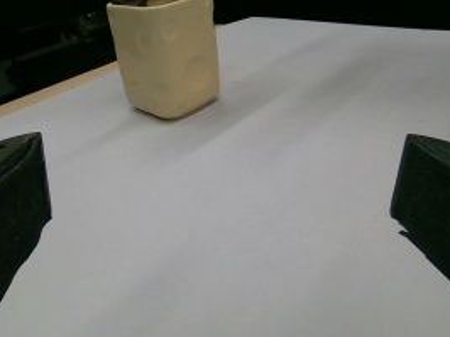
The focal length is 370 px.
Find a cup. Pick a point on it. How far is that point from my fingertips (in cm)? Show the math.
Where the fingertips would meet: at (227, 154), depth ~ 11.2 cm
Cup: at (163, 31), depth ~ 31.7 cm
Ahead = object depth - fingertip depth = 31.7 - 11.2 = 20.5 cm
Right of the fingertips ~ -3.7 cm
Down from the fingertips ~ -10.2 cm
Distance = sqrt(ahead**2 + right**2 + down**2) = sqrt(20.5**2 + (-3.7)**2 + (-10.2)**2) = 23.2 cm
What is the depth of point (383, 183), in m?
0.252
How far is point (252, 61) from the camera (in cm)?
49.3
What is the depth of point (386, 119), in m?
0.327
